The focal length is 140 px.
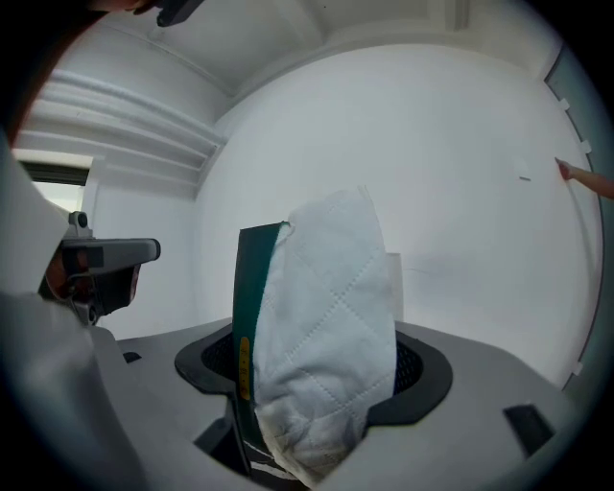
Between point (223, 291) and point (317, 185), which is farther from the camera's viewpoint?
point (223, 291)

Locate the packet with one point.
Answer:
(321,326)

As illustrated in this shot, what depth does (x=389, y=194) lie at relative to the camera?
1.629ft

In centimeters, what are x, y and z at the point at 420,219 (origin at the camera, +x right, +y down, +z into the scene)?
(41.0, -9.0, 44.7)

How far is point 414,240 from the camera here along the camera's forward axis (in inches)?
18.00

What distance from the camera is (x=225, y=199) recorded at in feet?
3.039

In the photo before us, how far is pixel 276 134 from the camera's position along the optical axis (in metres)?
0.745

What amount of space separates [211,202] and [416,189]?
4.314ft

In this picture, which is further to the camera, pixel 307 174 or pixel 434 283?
pixel 307 174

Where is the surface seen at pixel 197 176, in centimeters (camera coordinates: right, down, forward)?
(-109.7, -66.4, 115.4)

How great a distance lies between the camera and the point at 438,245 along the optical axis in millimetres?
415

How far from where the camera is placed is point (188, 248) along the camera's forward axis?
1.160 metres

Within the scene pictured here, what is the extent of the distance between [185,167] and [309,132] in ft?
3.954

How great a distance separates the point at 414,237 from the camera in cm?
45.7

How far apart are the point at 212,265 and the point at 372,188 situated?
116.8 cm

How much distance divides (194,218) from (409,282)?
1.655 metres

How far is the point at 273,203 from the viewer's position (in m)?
0.742
